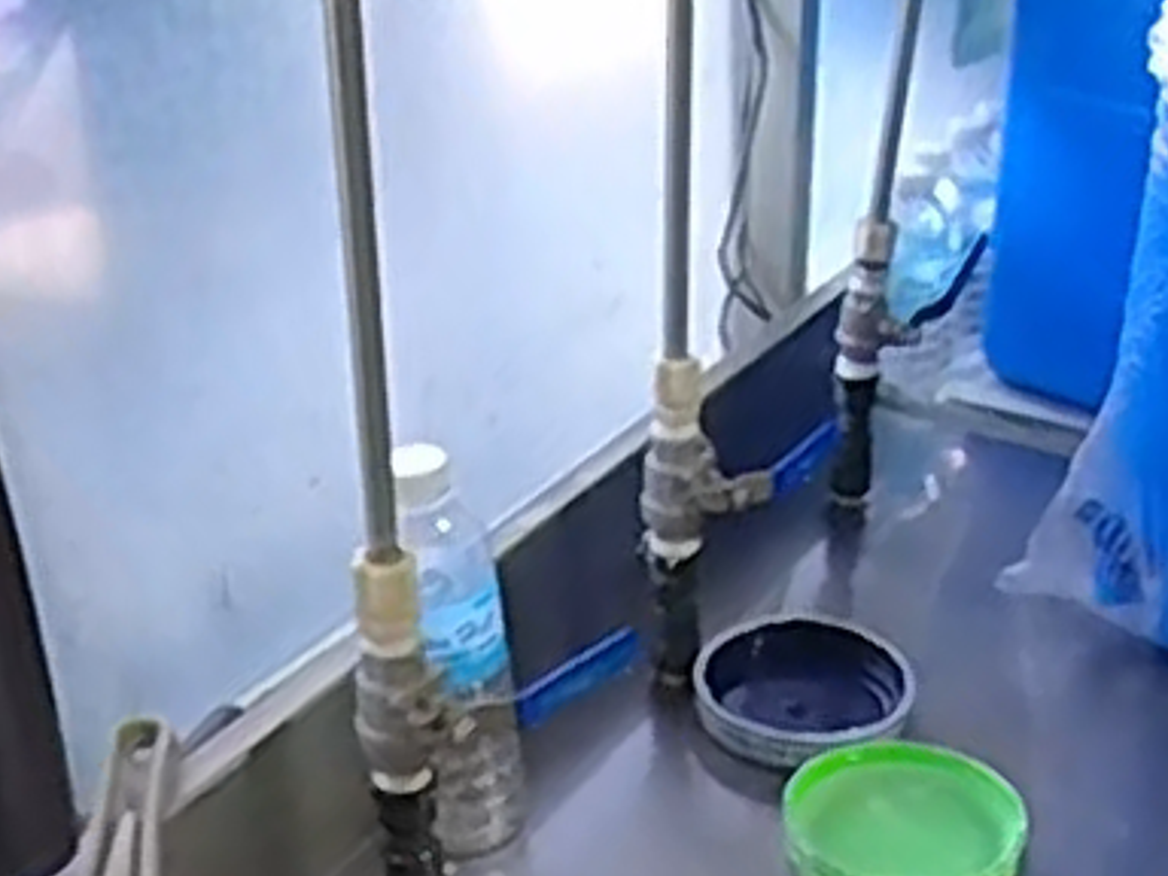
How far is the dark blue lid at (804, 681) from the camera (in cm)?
96.9
